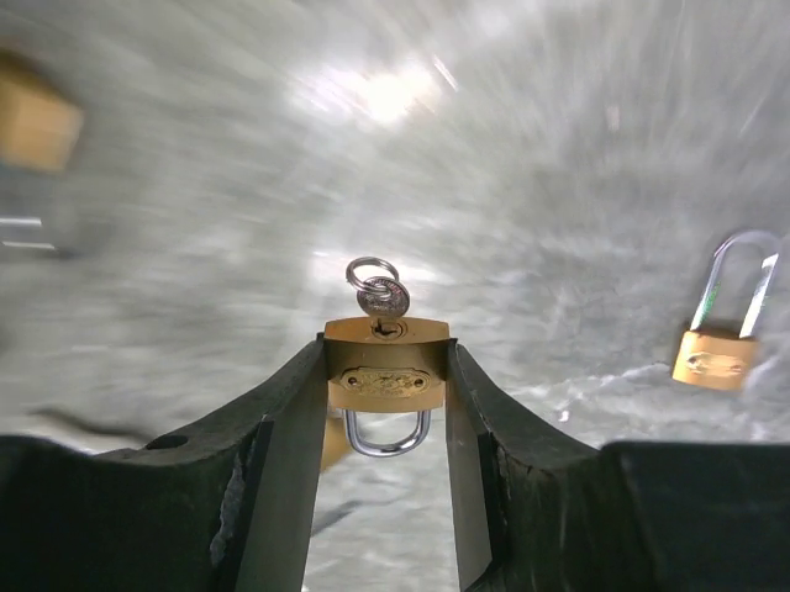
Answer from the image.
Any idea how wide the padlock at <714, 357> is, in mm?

From the image, the width of the padlock at <714, 357> is estimated at 26 millimetres.

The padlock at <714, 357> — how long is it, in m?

A ruler laid along the padlock at <714, 357> would read about 0.073 metres.

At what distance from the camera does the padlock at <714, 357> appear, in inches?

The padlock at <714, 357> appears at a camera distance of 8.7 inches.

